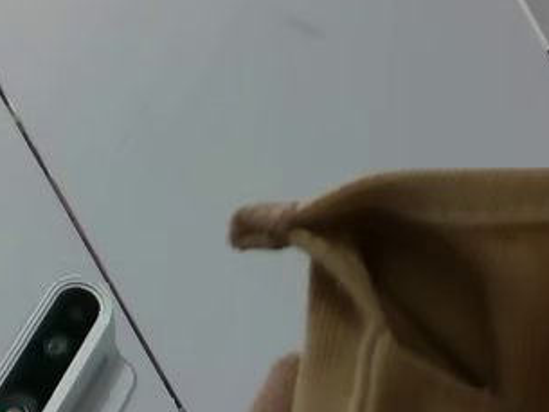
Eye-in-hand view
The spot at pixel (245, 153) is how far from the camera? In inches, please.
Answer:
32.9 inches.
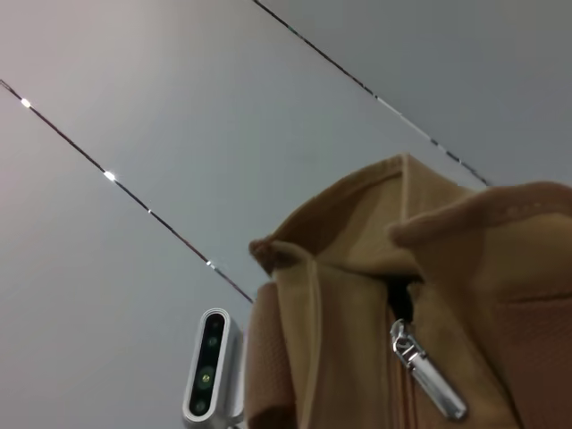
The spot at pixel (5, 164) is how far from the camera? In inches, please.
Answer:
32.8 inches.
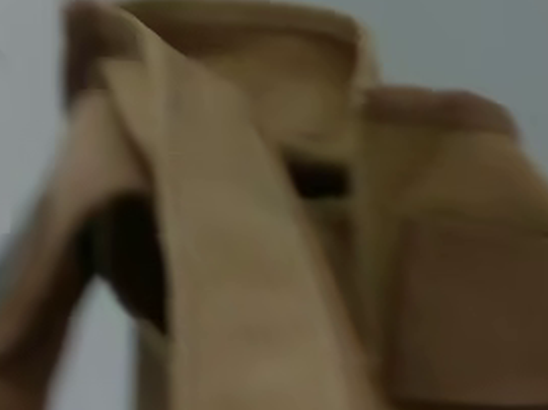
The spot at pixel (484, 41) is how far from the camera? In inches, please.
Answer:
33.1 inches.
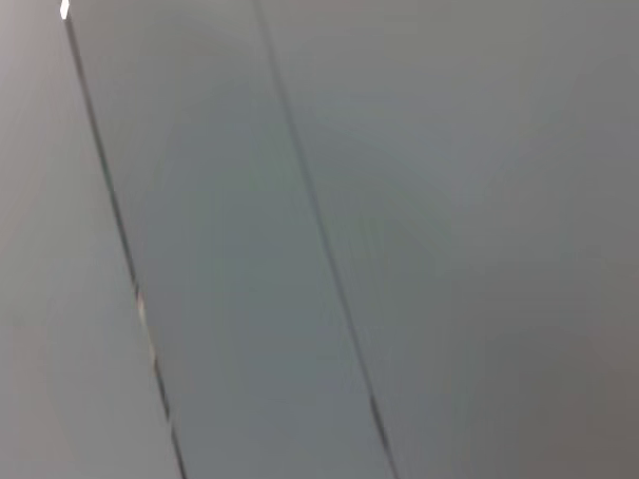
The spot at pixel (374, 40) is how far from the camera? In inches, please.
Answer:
21.4 inches.
